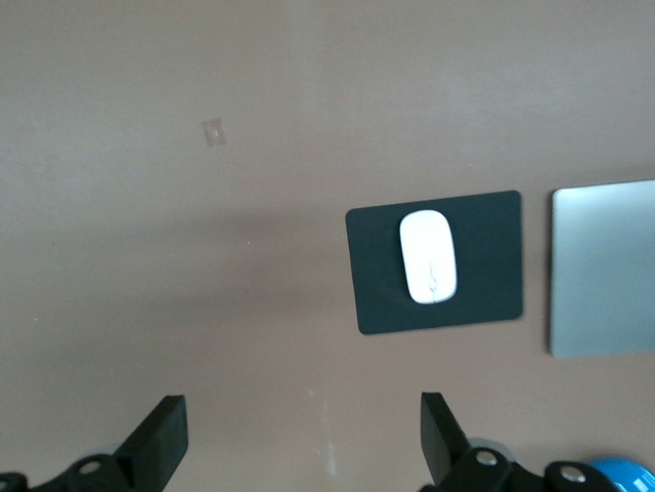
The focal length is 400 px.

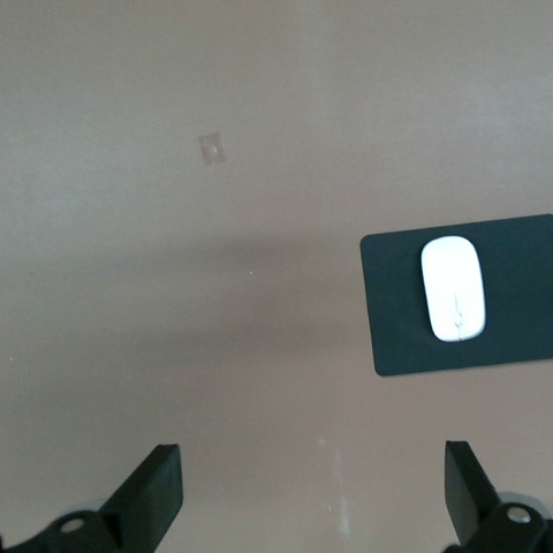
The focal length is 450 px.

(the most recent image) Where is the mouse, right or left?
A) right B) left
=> A
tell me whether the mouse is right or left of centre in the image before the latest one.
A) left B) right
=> B
